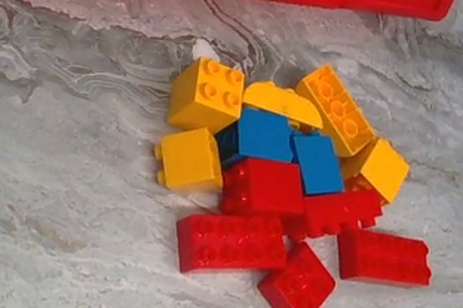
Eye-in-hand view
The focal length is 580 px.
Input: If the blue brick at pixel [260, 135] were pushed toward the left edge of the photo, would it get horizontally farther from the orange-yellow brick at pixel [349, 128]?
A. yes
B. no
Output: A
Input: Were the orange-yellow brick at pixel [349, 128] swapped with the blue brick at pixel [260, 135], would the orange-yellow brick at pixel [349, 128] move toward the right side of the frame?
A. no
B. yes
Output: A
